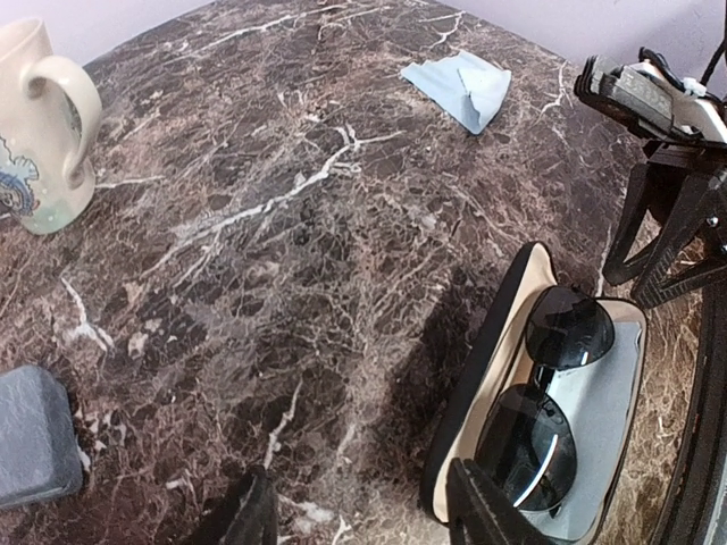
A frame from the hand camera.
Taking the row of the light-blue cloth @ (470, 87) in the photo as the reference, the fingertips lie below it.
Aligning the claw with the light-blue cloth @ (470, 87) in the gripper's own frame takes 0.115 metres to the right and 0.117 metres up.
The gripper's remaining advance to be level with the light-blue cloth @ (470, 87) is 0.342 metres.
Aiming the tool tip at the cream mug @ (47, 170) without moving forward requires 0.203 metres to the left and 0.070 metres up.
